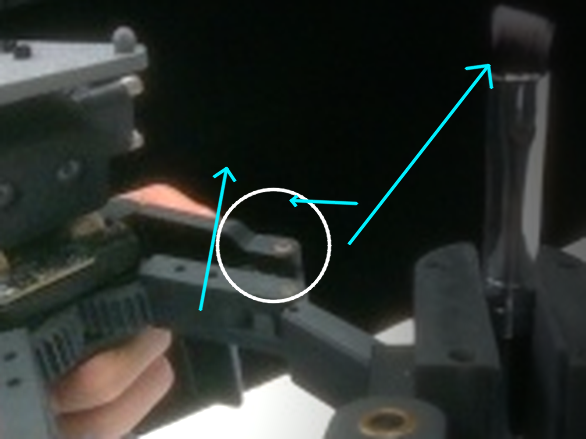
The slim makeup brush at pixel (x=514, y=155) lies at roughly 8.8 centimetres from the camera.
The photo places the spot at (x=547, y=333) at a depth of 8.1 centimetres.
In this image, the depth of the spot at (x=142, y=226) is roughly 23.6 centimetres.
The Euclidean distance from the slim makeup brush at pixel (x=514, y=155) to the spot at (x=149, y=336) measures 18.0 centimetres.
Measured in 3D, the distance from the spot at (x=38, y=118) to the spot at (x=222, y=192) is 103.2 centimetres.
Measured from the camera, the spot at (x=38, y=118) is 21.7 centimetres away.
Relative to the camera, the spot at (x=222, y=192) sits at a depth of 124.8 centimetres.
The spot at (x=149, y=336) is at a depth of 24.5 centimetres.
